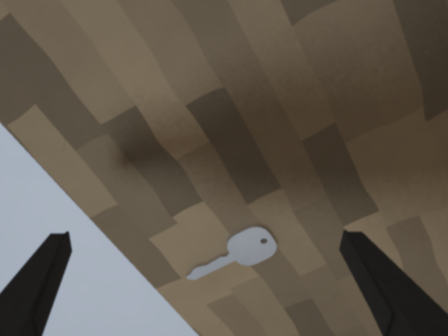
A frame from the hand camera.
how much further is the key @ 241,250 than the spot at pixel 180,88 from the cam
Give it in centimeters.
The key @ 241,250 is 4.8 cm farther back.
Depth of the spot at pixel 373,156 from the viewer? Give it in centimeters.
The spot at pixel 373,156 sits about 21.2 cm away.
Range to the spot at pixel 211,81? Give it in centimeters.
The camera is 18.4 cm from the spot at pixel 211,81.
If I'm looking through this camera, how far away is the spot at pixel 88,141? Give it in centimeters.
Around 19.2 cm.
what depth is the spot at pixel 305,229 at
Give it in centimeters.
The spot at pixel 305,229 sits about 23.3 cm away.
Give me the range from the camera to the spot at pixel 253,219. Give it in centimeters.
The depth is 22.6 cm.
Depth estimate for the spot at pixel 98,321, please. Give it in centimeters.
Estimated at 25.7 cm.
